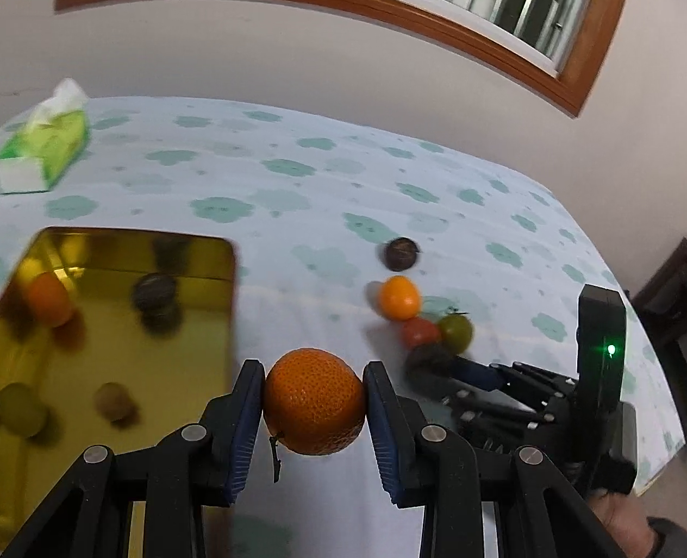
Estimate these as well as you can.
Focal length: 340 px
Prompt: The spot at pixel <145, 402> further away than the spot at pixel <401, 35>?
a: Yes
b: No
Response: b

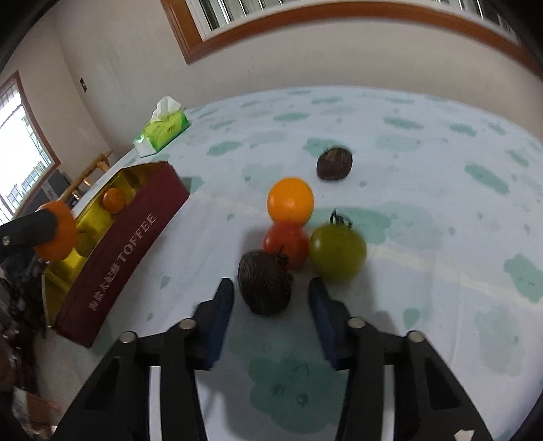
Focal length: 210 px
Prompt: The spot at pixel <210, 382> further away than the spot at pixel <200, 342>?
a: Yes
b: No
Response: a

